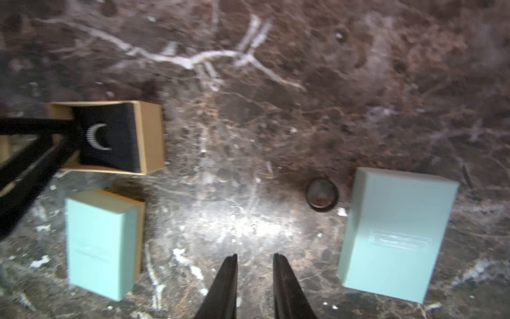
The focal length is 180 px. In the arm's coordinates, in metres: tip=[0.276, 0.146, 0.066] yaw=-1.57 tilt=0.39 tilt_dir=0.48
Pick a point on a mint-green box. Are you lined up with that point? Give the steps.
Mint-green box: pixel (401, 207)
Spot straight below the gripper: (265, 221)
Offset right in the picture: about 0.087 m
Offset up in the picture: about 0.023 m
Picture right, in the arm's axes = (cos(yaw), sin(yaw)) = (cos(-1.57), sin(-1.57)) = (0.001, -1.000)
Picture up, in the arm's axes = (-sin(yaw), cos(yaw)) = (1.000, 0.001)
Move = offset right * picture right + offset up * picture up = 0.087 * (0.001, -1.000) + 0.023 * (1.000, 0.001) = (0.023, -0.087) m
New position = tip + move = (0.276, 0.146) + (0.023, -0.087) = (0.299, 0.059) m
Length of the move = sqrt(0.023^2 + (-0.087)^2) = 0.090 m
Lined up (within 0.02 m)? 0.090 >= 0.02, so no
